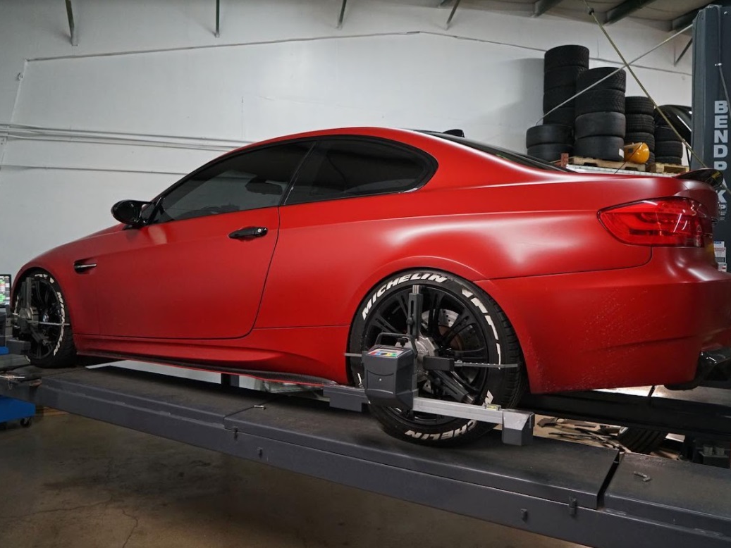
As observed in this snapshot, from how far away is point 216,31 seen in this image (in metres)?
5.65

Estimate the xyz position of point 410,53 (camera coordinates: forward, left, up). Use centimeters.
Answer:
(635, -53, 256)

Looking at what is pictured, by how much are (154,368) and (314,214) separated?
3973mm

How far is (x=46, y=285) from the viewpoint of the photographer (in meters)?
3.04

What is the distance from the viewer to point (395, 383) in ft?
4.90

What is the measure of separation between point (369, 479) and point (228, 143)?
4.69 m

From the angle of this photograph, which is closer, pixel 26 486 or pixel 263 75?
pixel 26 486

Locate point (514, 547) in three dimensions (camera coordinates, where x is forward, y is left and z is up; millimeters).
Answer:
(2757, -757, -1386)

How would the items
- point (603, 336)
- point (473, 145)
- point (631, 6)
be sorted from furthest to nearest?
point (631, 6)
point (473, 145)
point (603, 336)

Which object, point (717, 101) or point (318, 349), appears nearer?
point (318, 349)

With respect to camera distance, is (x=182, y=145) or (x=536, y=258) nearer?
(x=536, y=258)

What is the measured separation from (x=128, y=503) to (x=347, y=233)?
2370 millimetres

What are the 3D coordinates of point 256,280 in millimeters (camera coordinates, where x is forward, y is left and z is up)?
(2092, 416, -26)

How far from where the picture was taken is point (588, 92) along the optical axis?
563 centimetres

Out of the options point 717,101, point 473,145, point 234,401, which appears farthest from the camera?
point 717,101

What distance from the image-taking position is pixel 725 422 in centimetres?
202

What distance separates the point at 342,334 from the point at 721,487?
1.15m

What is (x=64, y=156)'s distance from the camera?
16.9 feet

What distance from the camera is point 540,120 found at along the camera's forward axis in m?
6.63

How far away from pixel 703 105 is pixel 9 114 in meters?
5.52

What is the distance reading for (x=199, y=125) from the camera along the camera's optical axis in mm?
5567

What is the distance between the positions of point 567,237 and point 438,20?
583 cm

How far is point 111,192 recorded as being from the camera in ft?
17.5
